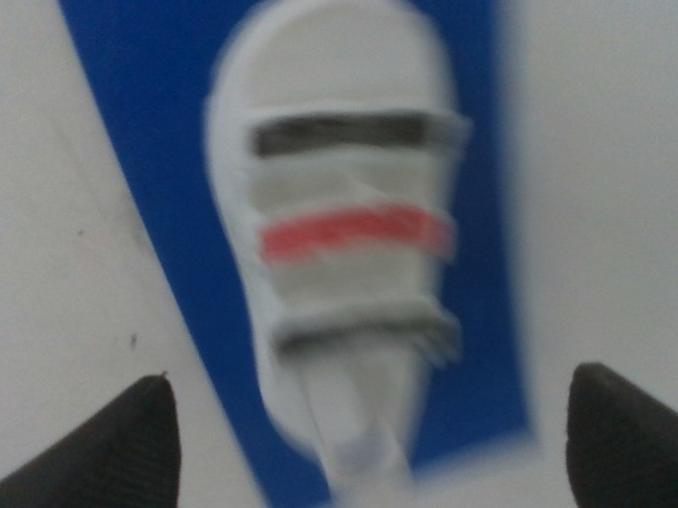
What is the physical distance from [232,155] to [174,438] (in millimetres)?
86

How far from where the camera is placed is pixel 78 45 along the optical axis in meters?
0.165

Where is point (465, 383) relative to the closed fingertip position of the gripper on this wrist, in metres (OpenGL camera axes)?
(0.036, -0.015, -0.100)

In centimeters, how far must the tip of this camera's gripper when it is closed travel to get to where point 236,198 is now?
8.5

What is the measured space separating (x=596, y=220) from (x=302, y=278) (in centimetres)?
9.7

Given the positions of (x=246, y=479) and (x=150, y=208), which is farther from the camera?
(x=246, y=479)

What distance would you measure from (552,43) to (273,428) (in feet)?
0.486

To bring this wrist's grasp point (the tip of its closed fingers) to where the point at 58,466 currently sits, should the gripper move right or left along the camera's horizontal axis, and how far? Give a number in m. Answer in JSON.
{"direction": "left", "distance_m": 0.044}

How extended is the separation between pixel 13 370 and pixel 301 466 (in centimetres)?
9.6

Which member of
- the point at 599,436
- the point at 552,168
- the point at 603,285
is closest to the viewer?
the point at 599,436

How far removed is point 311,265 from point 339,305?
0.61 inches

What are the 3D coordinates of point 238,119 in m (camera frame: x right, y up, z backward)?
(-0.027, 0.037, -0.175)

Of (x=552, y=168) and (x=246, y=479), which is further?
(x=246, y=479)

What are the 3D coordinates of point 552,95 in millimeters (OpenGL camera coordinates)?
(62, 46, -184)

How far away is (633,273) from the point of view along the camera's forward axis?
0.708 feet

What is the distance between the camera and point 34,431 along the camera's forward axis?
0.200 m

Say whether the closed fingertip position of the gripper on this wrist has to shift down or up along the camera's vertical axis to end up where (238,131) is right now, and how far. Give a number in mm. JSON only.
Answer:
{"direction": "up", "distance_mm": 62}

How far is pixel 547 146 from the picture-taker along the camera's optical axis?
191 mm

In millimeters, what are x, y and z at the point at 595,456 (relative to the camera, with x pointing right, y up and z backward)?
(43, -34, -106)

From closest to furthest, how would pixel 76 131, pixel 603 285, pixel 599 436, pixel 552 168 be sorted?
pixel 599 436 → pixel 76 131 → pixel 552 168 → pixel 603 285

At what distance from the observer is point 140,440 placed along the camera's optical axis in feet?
0.326

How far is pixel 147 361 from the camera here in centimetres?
20.1

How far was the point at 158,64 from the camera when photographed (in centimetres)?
17.1

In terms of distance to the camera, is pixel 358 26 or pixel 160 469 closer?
pixel 160 469

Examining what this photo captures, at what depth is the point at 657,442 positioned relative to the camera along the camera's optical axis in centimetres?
8.7

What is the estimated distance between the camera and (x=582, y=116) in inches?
7.40
